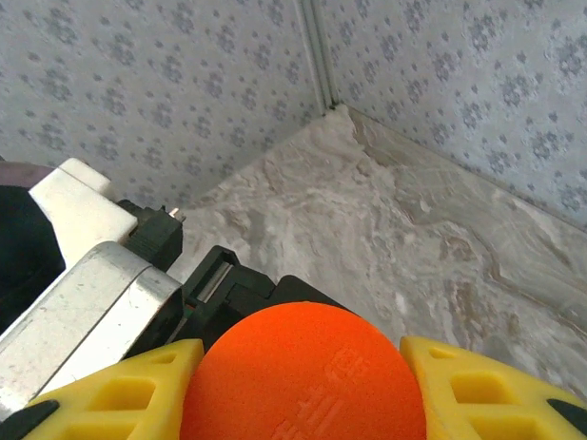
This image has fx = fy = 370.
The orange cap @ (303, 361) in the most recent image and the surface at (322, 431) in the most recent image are 13 millimeters apart.
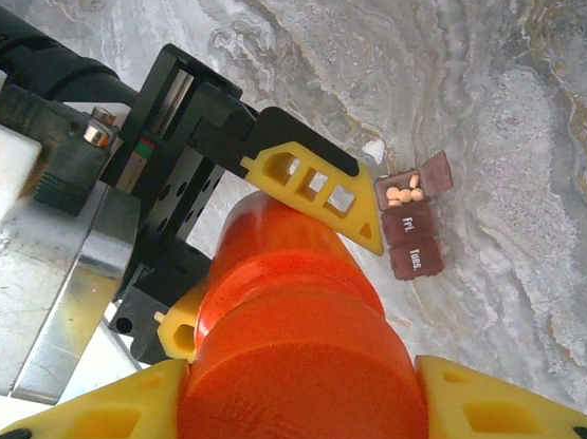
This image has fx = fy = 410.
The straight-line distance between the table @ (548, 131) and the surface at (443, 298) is 151 millimeters.
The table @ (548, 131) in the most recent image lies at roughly 309 millimeters from the camera.
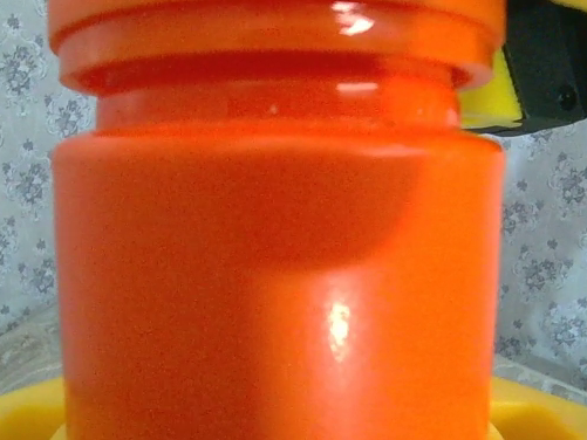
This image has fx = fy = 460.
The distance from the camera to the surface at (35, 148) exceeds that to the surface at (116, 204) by 463 millimeters.
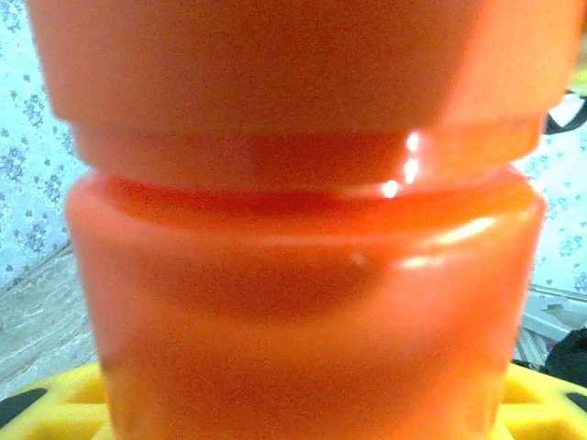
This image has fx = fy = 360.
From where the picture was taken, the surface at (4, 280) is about 540 millimeters away.
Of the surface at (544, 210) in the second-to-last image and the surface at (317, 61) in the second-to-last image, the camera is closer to the surface at (317, 61) in the second-to-last image.
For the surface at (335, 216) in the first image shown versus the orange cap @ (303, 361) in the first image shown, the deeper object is the surface at (335, 216) in the first image shown.
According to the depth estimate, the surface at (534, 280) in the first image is 490 millimeters from the camera.
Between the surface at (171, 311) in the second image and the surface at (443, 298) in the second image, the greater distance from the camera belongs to the surface at (443, 298) in the second image.
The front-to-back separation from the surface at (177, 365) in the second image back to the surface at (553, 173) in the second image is 222 millimeters.
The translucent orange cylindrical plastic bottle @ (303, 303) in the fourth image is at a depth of 45 millimeters.
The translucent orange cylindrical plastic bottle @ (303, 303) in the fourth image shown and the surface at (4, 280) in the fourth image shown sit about 671 millimeters from each other.
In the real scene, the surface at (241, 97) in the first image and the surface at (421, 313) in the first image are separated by 546 millimeters, point to point.
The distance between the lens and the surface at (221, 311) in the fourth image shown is 46 millimeters.
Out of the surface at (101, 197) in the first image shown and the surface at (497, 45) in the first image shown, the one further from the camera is the surface at (497, 45) in the first image shown.
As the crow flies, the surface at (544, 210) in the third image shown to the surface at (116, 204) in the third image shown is 639 millimeters.
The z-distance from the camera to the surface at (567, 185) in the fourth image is 576 millimeters.
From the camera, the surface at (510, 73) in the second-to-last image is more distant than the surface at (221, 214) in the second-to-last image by 58 millimeters.
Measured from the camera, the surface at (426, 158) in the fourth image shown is 46 millimeters away.
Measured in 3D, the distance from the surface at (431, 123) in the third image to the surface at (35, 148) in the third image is 559 millimeters.
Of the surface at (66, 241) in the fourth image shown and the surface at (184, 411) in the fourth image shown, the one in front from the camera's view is the surface at (184, 411) in the fourth image shown.
